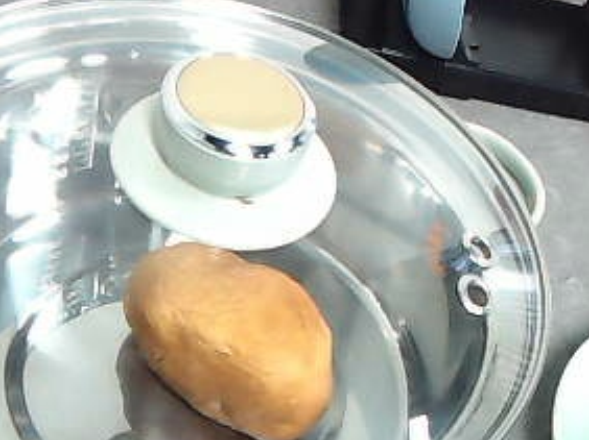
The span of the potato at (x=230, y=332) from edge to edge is 3in.
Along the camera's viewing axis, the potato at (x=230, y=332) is 14in out.
